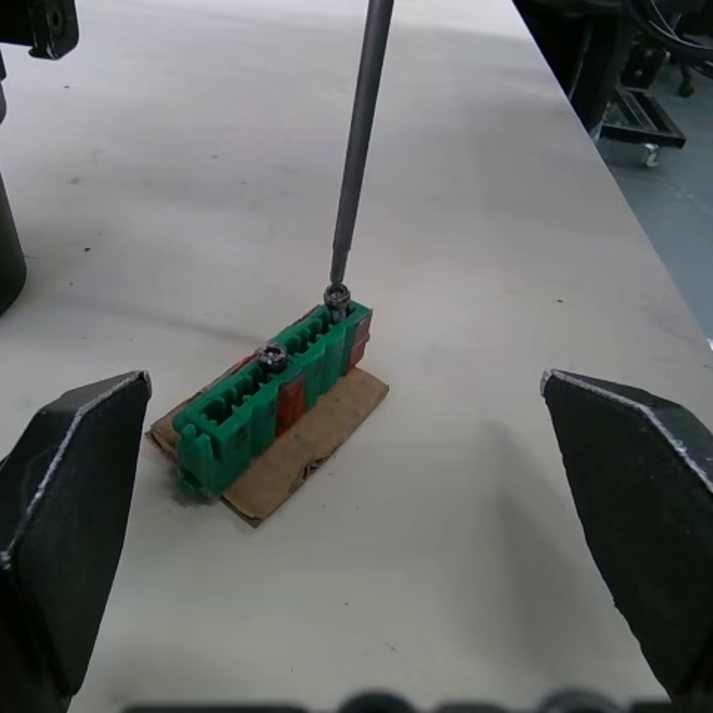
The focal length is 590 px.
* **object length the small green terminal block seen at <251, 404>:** 4.8 cm
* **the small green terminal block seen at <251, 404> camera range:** 9.9 cm
